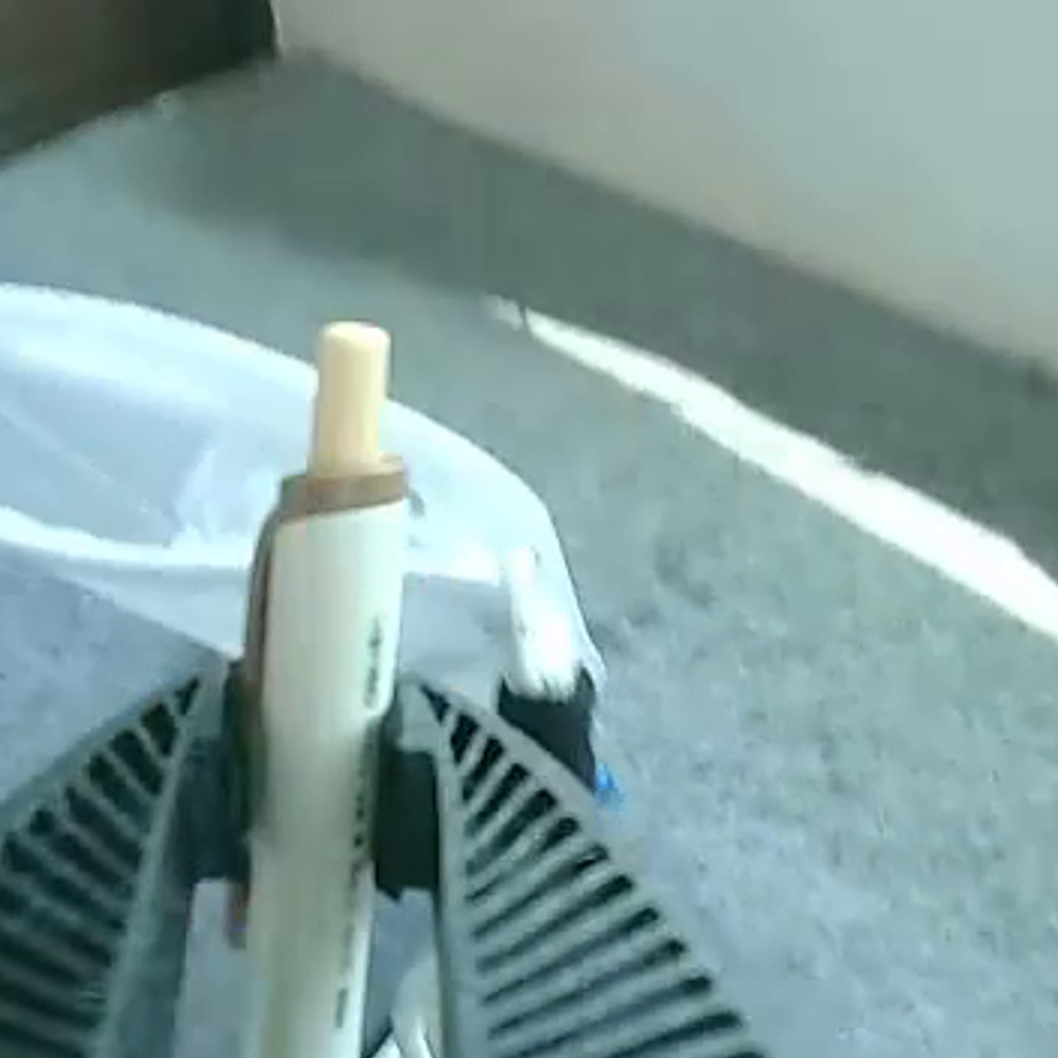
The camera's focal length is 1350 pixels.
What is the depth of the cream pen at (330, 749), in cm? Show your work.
Physical size ≈ 1.1 cm
Edges: (253, 744), (373, 753)
Size in the image = √((373 − 253)² + (753 − 744)²) = 120 px
Distance from the camera = focal length × physical size ÷ size in the image = 1350 × 1.1 ÷ 120 = 12.4 cm
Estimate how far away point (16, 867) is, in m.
0.098
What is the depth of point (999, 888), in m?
0.345
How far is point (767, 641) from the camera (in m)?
0.413
